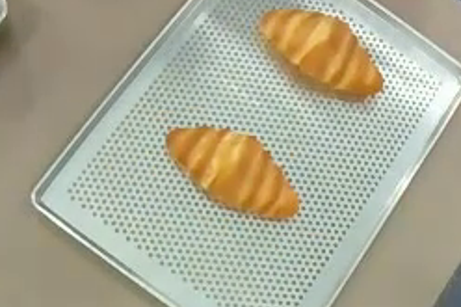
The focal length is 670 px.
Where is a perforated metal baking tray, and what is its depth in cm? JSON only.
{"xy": [210, 272], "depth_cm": 66.5}
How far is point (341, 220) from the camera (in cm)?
69.2
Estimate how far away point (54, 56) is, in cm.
68.9
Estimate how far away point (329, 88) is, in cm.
70.2
